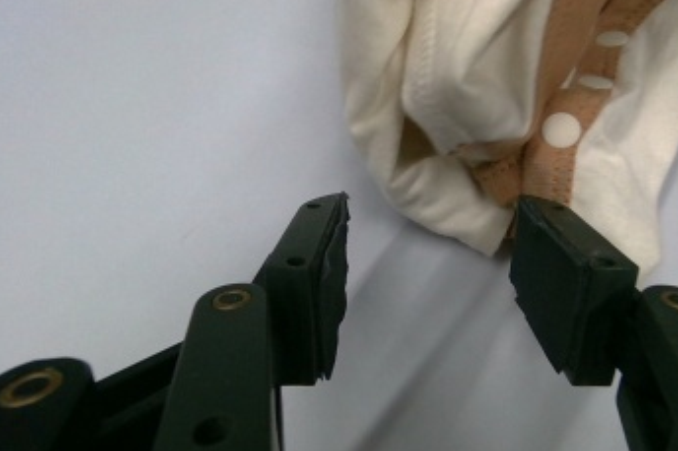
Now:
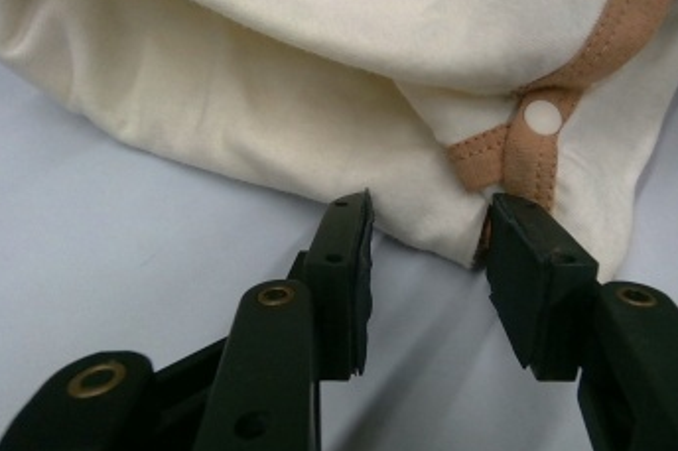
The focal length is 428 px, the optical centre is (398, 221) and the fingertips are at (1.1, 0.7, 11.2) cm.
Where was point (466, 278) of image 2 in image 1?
[488, 268]
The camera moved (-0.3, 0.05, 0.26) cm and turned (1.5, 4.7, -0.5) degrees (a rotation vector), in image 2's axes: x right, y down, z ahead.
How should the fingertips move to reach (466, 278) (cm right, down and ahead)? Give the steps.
Match in image 1: (488, 268)
Lens distortion: small
With the camera's turn undone = (488, 268) rotated by (-1.5, -4.7, 0.5) degrees = (452, 279)
Parallax in x = 452 − 466 = -14 px
Pixels from centre = 452 − 398 = 54 px
Depth = (focal length × move right − pixels from centre × move ahead) ÷ parallax = (428 × (-0.3) − 54 × 0.26) ÷ (-14) = (-128.4 − 14.04) ÷ (-14) = -142.44 ÷ (-14) = 10.2 cm
Right of the camera = (x − centre x) × depth ÷ focal length = (466 − 398) × 10.2 ÷ 428 = 1.6 cm
Down from the camera = (y − centre y) × depth ÷ focal length = (278 − 221) × 10.2 ÷ 428 = 1.4 cm
From the fingertips = (right, down, depth) − fingertips = (1.6, 1.4, 10.2) − (1.1, 0.7, 11.2) = (0.5, 0.7, -1.0) cm
Is that point where the fingertips would close? yes
